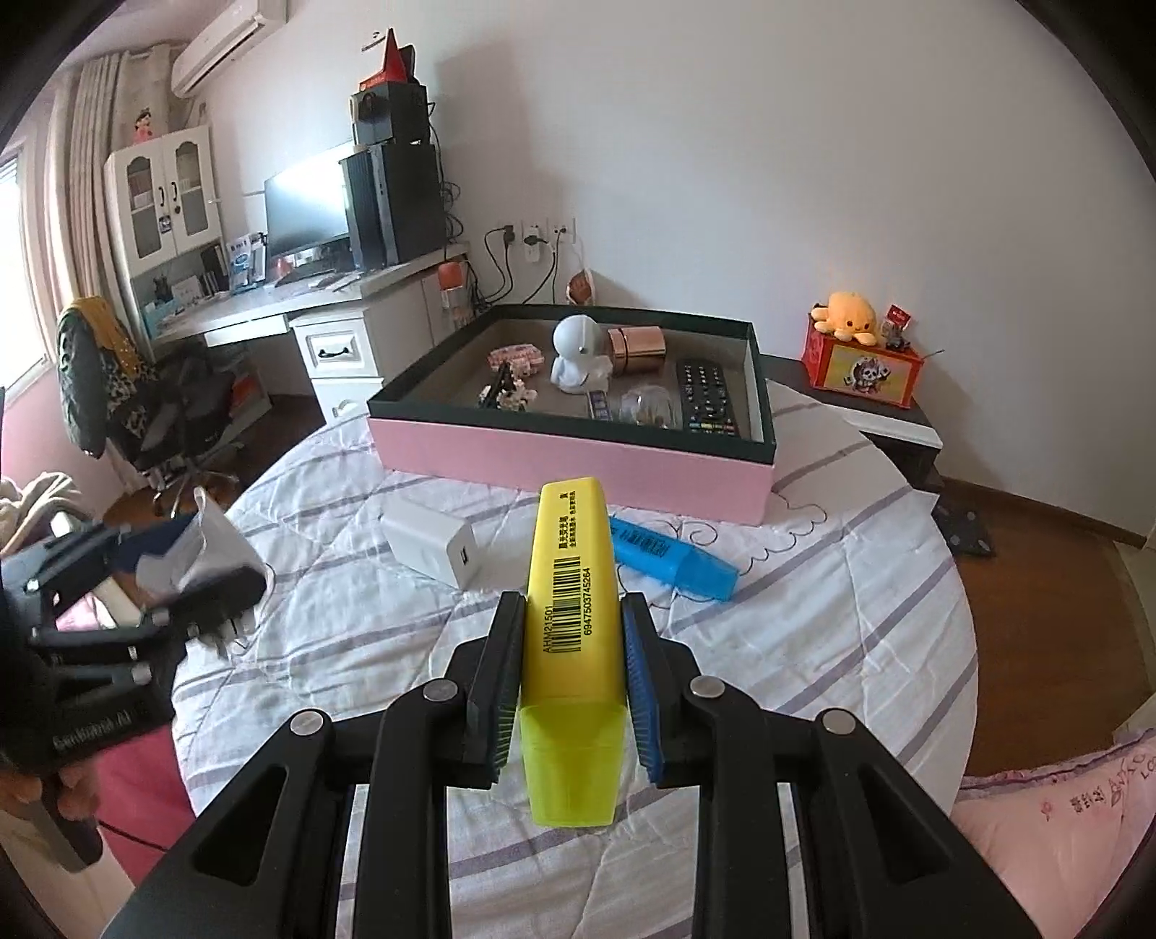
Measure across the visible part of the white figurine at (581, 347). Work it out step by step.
Real size: about 6.9 cm
Opposite edges: (581, 314), (581, 394)
Size in pixels = 394 - 314 = 80 px
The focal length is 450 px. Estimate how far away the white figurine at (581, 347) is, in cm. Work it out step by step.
Distance from the camera = focal length * real size / size in pixels = 450 * 6.9 / 80 = 38.8 cm
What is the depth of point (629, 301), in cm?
125.3
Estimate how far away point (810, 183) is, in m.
0.85
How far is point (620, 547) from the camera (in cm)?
23.7
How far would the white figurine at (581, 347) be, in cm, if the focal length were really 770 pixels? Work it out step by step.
Distance from the camera = focal length * real size / size in pixels = 770 * 6.9 / 80 = 66.4 cm
